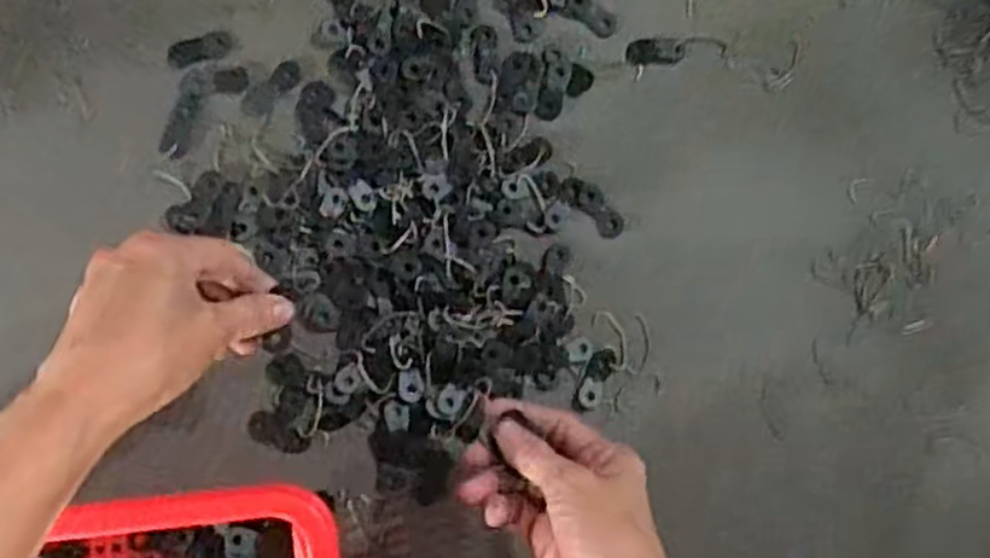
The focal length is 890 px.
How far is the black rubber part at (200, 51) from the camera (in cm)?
54.1
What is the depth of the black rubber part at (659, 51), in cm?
57.0
